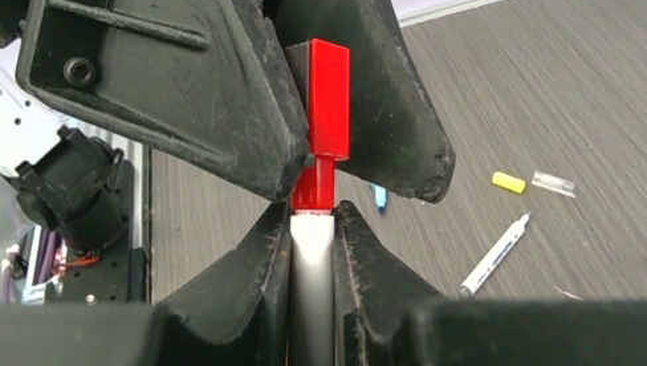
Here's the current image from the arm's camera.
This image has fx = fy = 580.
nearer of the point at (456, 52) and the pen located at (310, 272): The pen located at (310, 272)
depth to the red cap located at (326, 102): 113 millimetres
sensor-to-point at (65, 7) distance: 127 millimetres
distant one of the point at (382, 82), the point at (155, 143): The point at (382, 82)
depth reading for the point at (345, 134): 115 millimetres
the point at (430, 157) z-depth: 133 millimetres
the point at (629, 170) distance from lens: 570 millimetres
